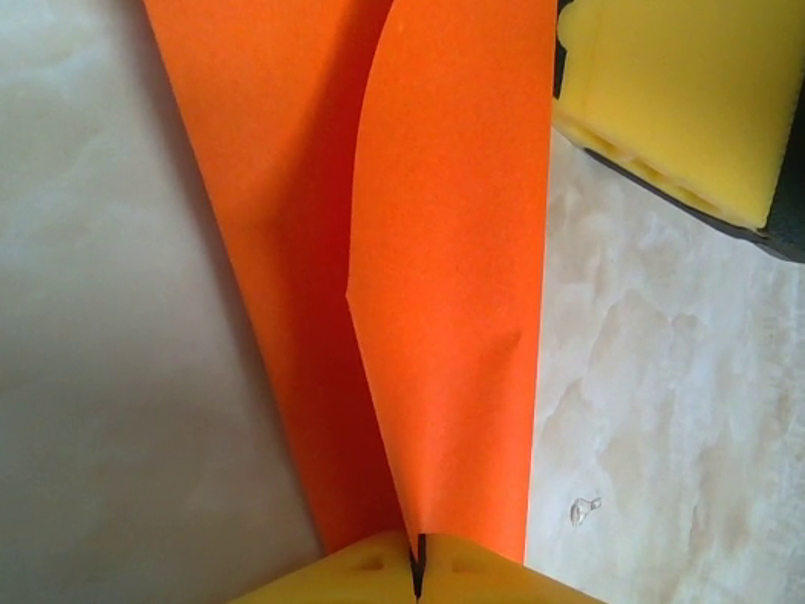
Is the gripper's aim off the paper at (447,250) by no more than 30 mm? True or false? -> False
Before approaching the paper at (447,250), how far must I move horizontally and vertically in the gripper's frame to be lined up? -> 0.4 cm to the right and 4.5 cm up
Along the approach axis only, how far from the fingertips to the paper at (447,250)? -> Around 2.0 cm
